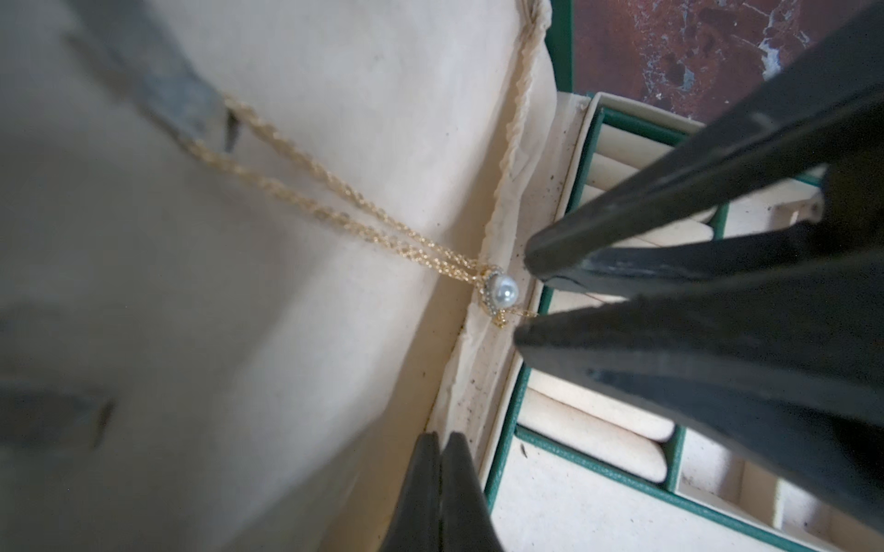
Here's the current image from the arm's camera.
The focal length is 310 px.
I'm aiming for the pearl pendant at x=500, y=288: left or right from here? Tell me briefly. Hmm, right.
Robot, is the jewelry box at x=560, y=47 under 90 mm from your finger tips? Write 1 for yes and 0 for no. 0
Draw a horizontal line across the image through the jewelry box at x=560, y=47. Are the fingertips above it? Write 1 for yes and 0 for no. 0.
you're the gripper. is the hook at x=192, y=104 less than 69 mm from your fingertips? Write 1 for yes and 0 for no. 0
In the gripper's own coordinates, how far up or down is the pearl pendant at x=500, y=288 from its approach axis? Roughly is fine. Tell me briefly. Roughly 38 mm up.
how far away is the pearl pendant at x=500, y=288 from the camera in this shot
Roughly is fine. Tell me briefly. Maybe 103 mm.
